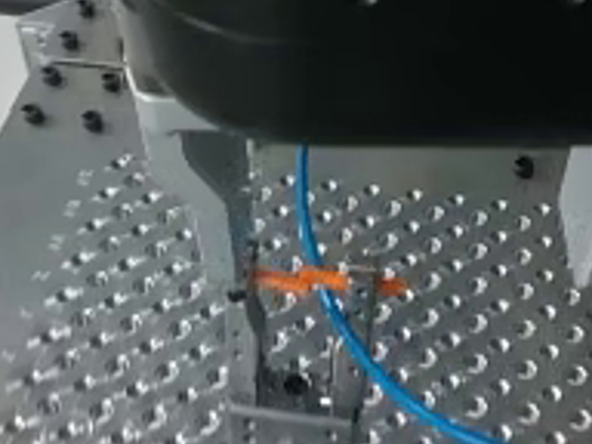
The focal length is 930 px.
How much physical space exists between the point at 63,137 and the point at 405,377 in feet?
0.680

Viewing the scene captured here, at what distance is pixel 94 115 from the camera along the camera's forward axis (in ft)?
1.529

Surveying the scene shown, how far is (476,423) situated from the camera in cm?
35.2

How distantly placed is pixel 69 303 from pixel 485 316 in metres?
0.172

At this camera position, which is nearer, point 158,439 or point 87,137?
point 158,439

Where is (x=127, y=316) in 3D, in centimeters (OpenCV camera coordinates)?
(-6.8, 3.8, 38.6)

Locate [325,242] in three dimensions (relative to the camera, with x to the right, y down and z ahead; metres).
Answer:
(0.013, 0.009, 0.414)

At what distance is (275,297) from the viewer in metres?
0.393

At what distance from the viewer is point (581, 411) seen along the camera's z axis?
0.357 metres

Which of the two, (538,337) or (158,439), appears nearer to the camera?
(158,439)

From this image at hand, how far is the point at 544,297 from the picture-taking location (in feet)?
1.290

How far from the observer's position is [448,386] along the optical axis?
0.366 m

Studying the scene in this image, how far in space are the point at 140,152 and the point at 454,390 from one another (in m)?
0.191

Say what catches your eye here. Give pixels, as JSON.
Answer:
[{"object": "clip", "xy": [328, 285]}]

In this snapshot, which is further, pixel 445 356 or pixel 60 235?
pixel 60 235

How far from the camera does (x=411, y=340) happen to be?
0.379 meters

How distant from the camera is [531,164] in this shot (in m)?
0.447

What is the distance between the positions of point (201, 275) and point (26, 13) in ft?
0.810
